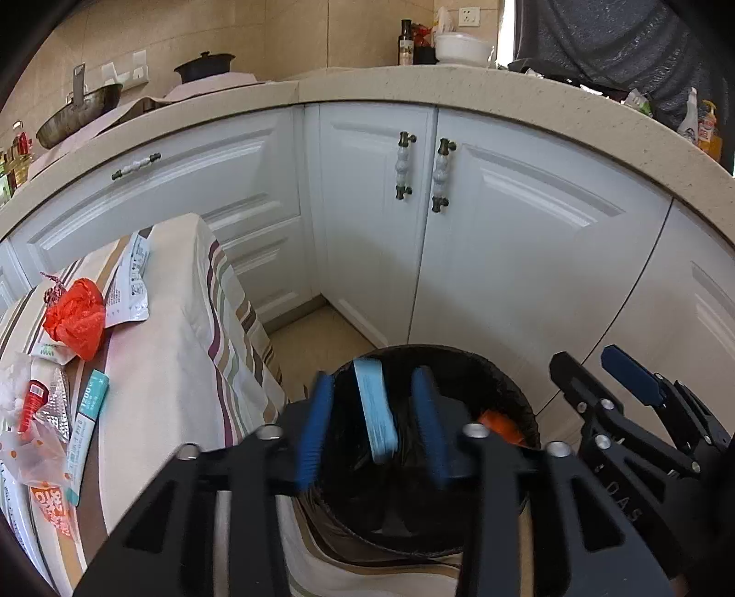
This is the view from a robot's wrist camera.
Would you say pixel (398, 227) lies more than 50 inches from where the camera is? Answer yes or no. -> No.
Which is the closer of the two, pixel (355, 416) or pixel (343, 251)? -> Pixel (355, 416).
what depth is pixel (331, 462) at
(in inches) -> 12.6 inches.
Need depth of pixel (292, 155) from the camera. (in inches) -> 24.5 inches.
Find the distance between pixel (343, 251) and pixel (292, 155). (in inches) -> 11.4 inches.
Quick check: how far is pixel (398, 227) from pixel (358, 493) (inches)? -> 18.1 inches.
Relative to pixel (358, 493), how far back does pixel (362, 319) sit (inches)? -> 19.6 inches.
